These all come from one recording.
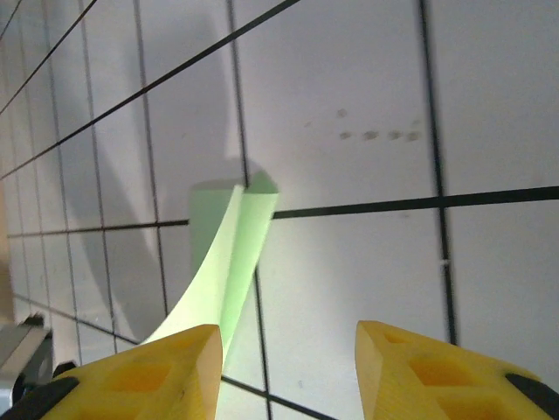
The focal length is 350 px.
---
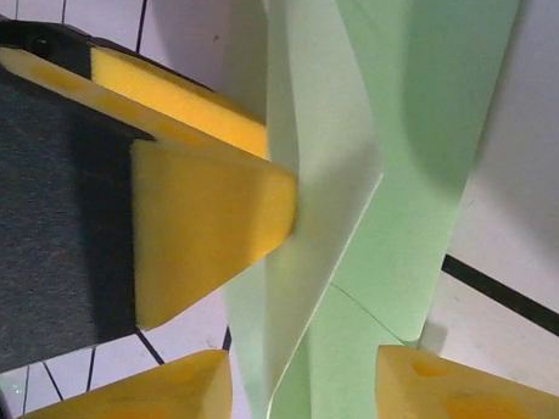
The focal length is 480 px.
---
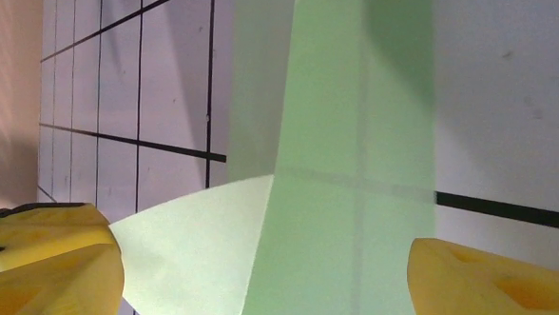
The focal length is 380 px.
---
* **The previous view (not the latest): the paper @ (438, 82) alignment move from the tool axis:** 0.030 meters right / 0.048 meters up
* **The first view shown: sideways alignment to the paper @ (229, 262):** 0.032 meters left
